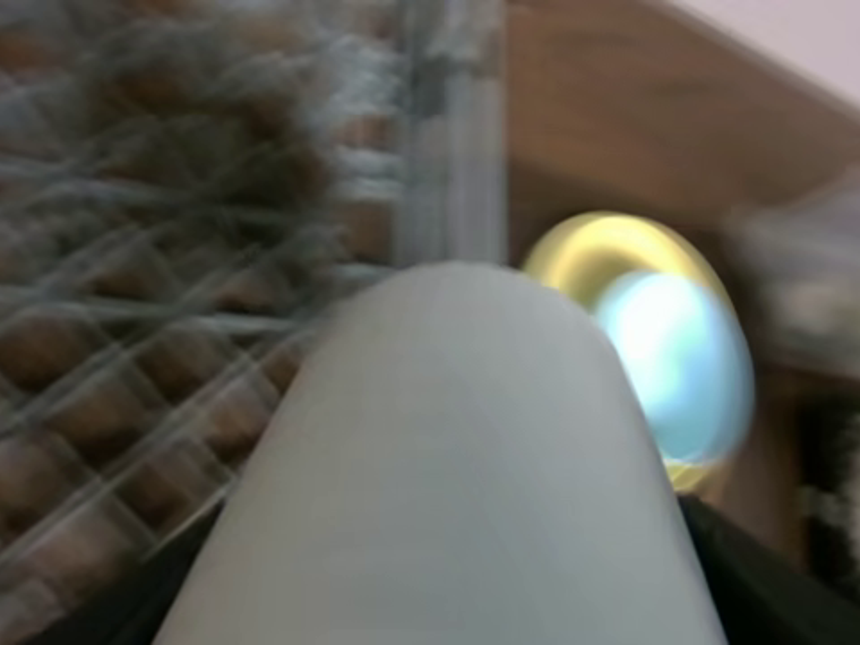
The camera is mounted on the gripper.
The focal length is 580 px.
the yellow plate located at (606, 244) depth from viewpoint (inches):
15.9
the yellow plate located at (606, 244) offset left or right (inches):
right by 4.3
